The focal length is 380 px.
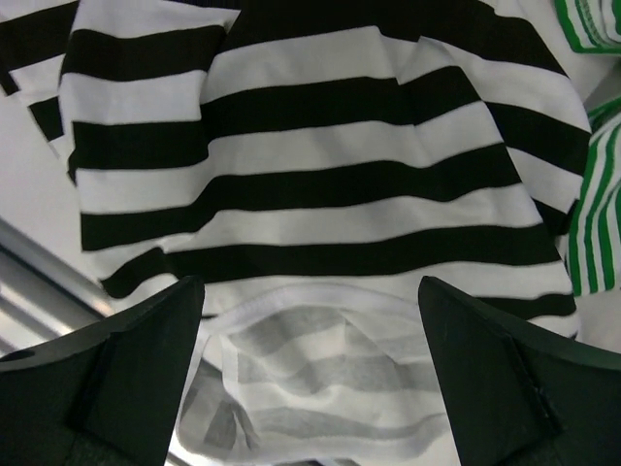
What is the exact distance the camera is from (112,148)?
16.0cm

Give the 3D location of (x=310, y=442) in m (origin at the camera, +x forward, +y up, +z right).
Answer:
(0.245, -0.133, -0.003)

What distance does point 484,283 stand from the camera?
19.1cm

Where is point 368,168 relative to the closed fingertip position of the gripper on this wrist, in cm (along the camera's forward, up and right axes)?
(3.0, 5.2, 2.7)

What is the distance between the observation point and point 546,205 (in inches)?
7.71

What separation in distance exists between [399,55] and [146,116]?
0.359 ft

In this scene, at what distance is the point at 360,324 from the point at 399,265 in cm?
4.3

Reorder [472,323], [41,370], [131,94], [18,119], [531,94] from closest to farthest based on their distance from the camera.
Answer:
[41,370] < [472,323] < [131,94] < [531,94] < [18,119]

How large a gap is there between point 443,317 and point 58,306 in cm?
25.2

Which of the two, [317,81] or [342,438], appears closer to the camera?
[317,81]

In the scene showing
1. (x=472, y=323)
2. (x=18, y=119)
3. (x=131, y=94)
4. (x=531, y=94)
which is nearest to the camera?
(x=472, y=323)

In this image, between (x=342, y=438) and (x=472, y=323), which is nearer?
(x=472, y=323)

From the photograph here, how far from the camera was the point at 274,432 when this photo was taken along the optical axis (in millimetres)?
258

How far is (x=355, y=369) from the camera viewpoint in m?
0.23

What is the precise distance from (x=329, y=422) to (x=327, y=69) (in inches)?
8.33

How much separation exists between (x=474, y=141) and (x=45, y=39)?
8.30 inches

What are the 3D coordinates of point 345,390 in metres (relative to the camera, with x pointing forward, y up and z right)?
(0.242, -0.098, 0.020)

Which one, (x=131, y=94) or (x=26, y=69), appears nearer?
(x=131, y=94)

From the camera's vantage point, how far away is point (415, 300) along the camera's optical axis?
0.658 feet

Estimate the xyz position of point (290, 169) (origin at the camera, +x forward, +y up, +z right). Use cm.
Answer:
(18.0, 3.2, -1.1)

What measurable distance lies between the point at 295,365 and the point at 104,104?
18.0 centimetres

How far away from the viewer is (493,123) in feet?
0.55

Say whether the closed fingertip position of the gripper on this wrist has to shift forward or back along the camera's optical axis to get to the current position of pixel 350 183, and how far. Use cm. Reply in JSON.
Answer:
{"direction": "forward", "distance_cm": 3.2}

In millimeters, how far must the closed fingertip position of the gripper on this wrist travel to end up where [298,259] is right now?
52

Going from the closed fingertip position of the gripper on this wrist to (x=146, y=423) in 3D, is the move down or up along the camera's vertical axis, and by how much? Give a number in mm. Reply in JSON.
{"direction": "down", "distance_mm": 30}

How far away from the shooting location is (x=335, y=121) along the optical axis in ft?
0.56

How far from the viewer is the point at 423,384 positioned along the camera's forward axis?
0.24m
